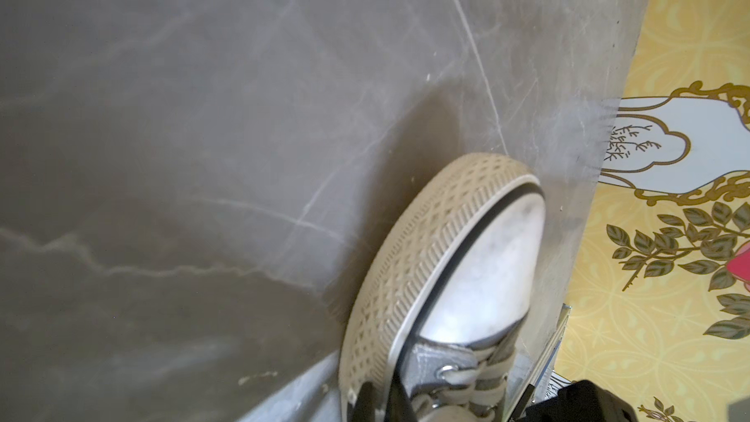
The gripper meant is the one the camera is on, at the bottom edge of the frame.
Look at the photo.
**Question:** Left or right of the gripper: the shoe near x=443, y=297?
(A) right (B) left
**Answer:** (A)

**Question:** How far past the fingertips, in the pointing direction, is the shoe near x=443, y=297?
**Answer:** 0.007 m.

